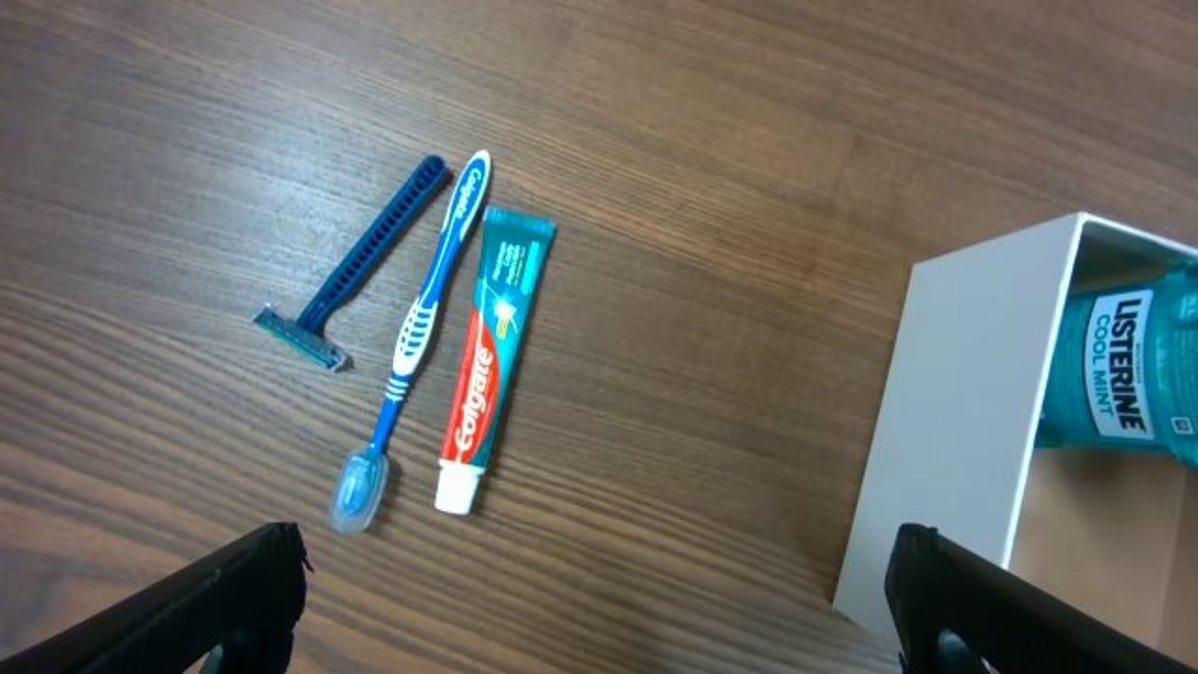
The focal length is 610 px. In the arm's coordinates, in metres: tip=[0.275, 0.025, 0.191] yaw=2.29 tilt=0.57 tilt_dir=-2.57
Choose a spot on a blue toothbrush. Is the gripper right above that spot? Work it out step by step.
Blue toothbrush: at (364, 474)
Where the gripper would land: (556, 451)
Gap right in the picture ≈ -0.087 m
Gap up in the picture ≈ -0.009 m
Picture right, in the arm's axes = (cos(yaw), sin(yaw)) = (cos(2.29), sin(2.29)) = (-0.659, 0.752)
Picture up, in the arm's axes = (-sin(yaw), cos(yaw)) = (-0.752, -0.659)
Move = gap right × picture right + gap up × picture up = -0.087 × (-0.659, 0.752) + (-0.009) × (-0.752, -0.659) = (0.064, -0.059) m
Target = tip + move = (0.275, 0.025) + (0.064, -0.059) = (0.339, -0.034) m
Length of the move = √(0.064² + (-0.059)²) = 0.087 m
Lined up (within 0.02 m)? 0.087 ≥ 0.02, so no
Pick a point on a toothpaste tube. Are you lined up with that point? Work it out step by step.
Toothpaste tube: at (517, 234)
Where the gripper would land: (556, 451)
Gap right in the picture ≈ -0.022 m
Gap up in the picture ≈ 0.104 m
Picture right, in the arm's axes = (cos(yaw), sin(yaw)) = (cos(2.29), sin(2.29)) = (-0.659, 0.752)
Picture up, in the arm's axes = (-sin(yaw), cos(yaw)) = (-0.752, -0.659)
Move = gap right × picture right + gap up × picture up = -0.022 × (-0.659, 0.752) + 0.104 × (-0.752, -0.659) = (-0.064, -0.085) m
Target = tip + move = (0.275, 0.025) + (-0.064, -0.085) = (0.211, -0.060) m
Length of the move = √((-0.064)² + (-0.085)²) = 0.106 m
Lined up (within 0.02 m)? 0.106 ≥ 0.02, so no
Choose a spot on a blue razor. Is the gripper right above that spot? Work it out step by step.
Blue razor: at (302, 330)
Where the gripper would land: (556, 451)
Gap right in the picture ≈ -0.118 m
Gap up in the picture ≈ 0.055 m
Picture right, in the arm's axes = (cos(yaw), sin(yaw)) = (cos(2.29), sin(2.29)) = (-0.659, 0.752)
Picture up, in the arm's axes = (-sin(yaw), cos(yaw)) = (-0.752, -0.659)
Move = gap right × picture right + gap up × picture up = -0.118 × (-0.659, 0.752) + 0.055 × (-0.752, -0.659) = (0.036, -0.125) m
Target = tip + move = (0.275, 0.025) + (0.036, -0.125) = (0.311, -0.100) m
Length of the move = √(0.036² + (-0.125)²) = 0.130 m
Lined up (within 0.02 m)? 0.130 ≥ 0.02, so no
